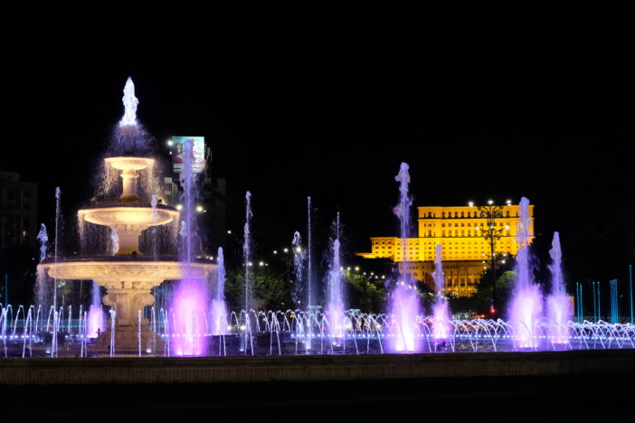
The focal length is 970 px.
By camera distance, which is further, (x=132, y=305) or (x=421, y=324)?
(x=421, y=324)

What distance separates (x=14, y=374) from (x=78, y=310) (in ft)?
142

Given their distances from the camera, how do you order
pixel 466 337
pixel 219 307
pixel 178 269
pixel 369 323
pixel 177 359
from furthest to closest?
pixel 369 323 → pixel 219 307 → pixel 466 337 → pixel 178 269 → pixel 177 359

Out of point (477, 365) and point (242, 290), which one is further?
point (242, 290)

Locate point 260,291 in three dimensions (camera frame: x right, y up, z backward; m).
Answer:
(-3.36, -4.76, -57.43)

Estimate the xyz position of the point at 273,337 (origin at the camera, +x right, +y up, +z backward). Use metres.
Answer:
(-1.37, -3.93, -30.08)

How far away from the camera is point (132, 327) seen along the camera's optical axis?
2362 centimetres

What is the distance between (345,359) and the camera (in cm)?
1674

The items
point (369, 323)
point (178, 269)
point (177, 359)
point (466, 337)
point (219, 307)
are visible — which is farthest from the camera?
point (369, 323)

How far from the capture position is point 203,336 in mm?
24382

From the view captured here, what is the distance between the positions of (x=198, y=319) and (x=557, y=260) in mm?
16394

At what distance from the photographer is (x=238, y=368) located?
16.4 m

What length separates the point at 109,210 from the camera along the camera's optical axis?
2409cm

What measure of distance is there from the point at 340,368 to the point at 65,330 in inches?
1063

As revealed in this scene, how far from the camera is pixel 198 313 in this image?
45.7 m

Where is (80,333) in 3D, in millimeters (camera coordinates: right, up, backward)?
(-8605, -4427, -35239)

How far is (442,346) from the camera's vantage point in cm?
2667

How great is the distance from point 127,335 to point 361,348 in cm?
768

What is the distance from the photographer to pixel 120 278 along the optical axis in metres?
23.6

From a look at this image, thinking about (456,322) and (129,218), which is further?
(456,322)

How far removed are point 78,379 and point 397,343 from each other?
14.9 metres

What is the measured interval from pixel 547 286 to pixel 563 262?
341cm

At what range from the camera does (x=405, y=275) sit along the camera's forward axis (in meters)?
33.6
